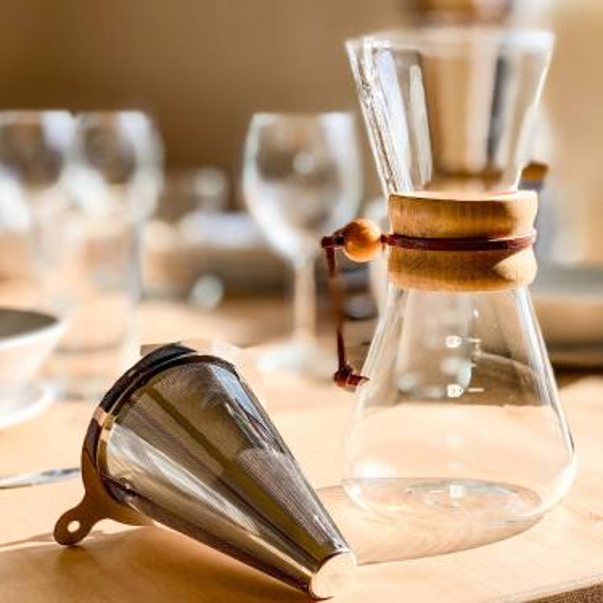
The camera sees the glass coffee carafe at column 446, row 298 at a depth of 30.9 in.
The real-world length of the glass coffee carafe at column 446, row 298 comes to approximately 8.3 in.
